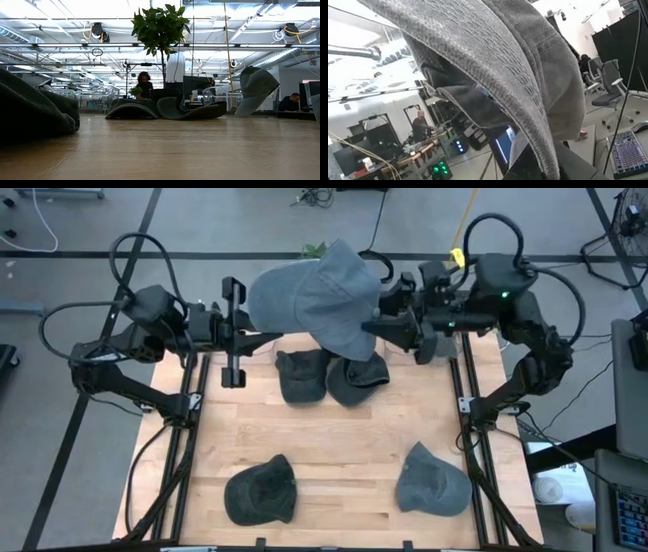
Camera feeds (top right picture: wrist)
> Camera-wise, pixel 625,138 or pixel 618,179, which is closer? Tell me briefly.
Pretty sure it's pixel 618,179.
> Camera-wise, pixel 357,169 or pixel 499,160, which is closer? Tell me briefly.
Pretty sure it's pixel 499,160.
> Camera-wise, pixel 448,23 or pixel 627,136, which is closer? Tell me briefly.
Pretty sure it's pixel 448,23.
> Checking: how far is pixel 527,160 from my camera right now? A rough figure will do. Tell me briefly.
About 0.08 m.
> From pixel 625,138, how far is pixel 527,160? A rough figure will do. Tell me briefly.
Best guess: 1.35 m.
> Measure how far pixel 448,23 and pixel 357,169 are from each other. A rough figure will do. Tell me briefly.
Straight line: 4.67 m.
